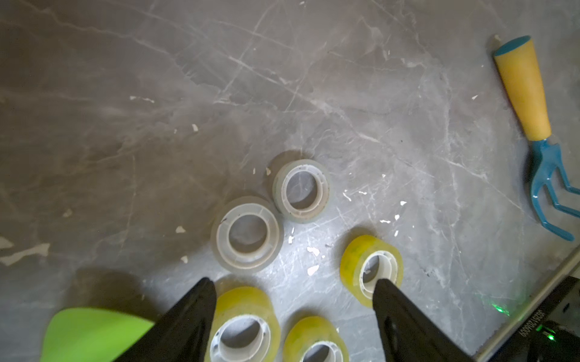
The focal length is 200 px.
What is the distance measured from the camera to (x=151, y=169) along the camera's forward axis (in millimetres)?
120

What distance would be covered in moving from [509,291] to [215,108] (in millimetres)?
357

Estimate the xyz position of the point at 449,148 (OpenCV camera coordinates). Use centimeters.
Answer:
(15.2, -2.5, 19.4)

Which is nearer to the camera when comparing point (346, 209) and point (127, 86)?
point (127, 86)

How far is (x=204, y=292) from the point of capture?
0.092 metres

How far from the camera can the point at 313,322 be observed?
5.90 inches

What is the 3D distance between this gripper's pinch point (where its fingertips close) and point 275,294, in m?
0.061

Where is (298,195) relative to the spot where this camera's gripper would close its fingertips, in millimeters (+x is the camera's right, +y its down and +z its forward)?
(5, -37, 55)

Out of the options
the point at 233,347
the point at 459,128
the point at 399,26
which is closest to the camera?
the point at 233,347

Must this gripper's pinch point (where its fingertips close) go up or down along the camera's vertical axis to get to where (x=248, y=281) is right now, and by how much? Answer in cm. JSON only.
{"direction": "down", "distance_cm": 1.9}

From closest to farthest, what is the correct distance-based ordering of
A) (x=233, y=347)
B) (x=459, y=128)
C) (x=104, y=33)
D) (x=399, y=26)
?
(x=104, y=33)
(x=233, y=347)
(x=399, y=26)
(x=459, y=128)

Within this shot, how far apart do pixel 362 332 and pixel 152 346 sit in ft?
0.557

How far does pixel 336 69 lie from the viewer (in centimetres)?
15.5

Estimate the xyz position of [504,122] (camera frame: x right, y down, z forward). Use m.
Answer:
(0.230, -0.054, 0.217)

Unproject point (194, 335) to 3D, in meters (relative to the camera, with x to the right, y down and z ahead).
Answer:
(-0.040, 0.061, 0.083)

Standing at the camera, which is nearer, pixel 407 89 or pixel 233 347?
pixel 233 347

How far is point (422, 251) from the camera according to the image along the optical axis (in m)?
0.189

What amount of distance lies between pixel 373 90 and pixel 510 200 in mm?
211

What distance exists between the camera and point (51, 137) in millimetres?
106

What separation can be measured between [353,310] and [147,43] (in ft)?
0.749

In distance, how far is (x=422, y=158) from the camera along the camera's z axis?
18.4 cm

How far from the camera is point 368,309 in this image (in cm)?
17.2

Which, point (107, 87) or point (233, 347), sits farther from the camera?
point (233, 347)

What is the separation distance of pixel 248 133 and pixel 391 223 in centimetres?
13.9

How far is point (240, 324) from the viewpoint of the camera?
14.0 centimetres

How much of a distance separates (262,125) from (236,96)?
0.024m

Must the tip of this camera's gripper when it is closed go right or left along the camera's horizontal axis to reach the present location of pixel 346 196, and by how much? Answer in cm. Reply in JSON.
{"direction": "right", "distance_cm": 4.4}
